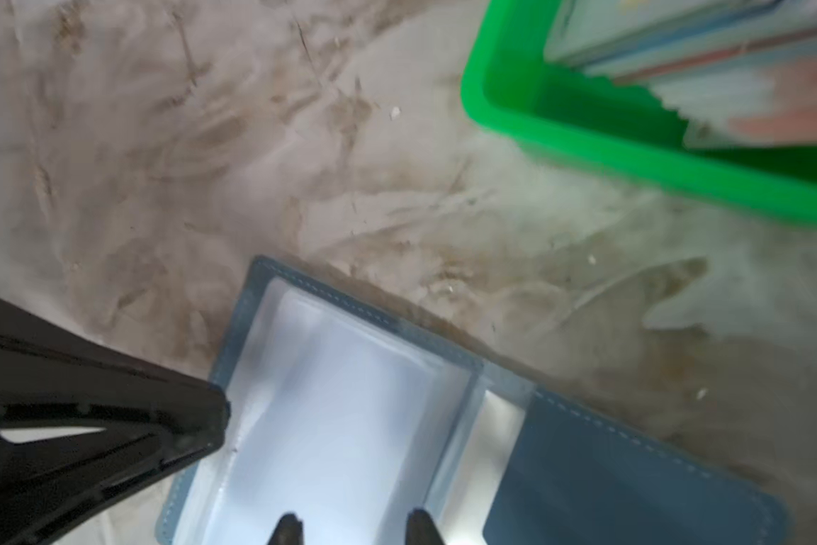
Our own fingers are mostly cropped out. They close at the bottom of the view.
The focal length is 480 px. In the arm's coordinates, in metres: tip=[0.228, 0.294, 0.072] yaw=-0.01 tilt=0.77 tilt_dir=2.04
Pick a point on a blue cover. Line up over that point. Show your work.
Blue cover: at (632, 541)
Going straight down, the gripper lands at: (420, 492)
Gap right in the picture ≈ 0.052 m
Gap up in the picture ≈ -0.005 m
Picture right, in the arm's axes = (cos(yaw), sin(yaw)) = (cos(-0.01), sin(-0.01)) = (1.000, -0.010)
Picture up, in the arm's axes = (-sin(yaw), cos(yaw)) = (0.010, 1.000)
Move = gap right × picture right + gap up × picture up = 0.052 × (1.000, -0.010) + (-0.005) × (0.010, 1.000) = (0.052, -0.006) m
Target = tip + move = (0.228, 0.294) + (0.052, -0.006) = (0.280, 0.288) m
Length of the move = √(0.052² + (-0.006)²) = 0.052 m
Lined up before the move (within 0.02 m)? 0.052 ≥ 0.02, so no
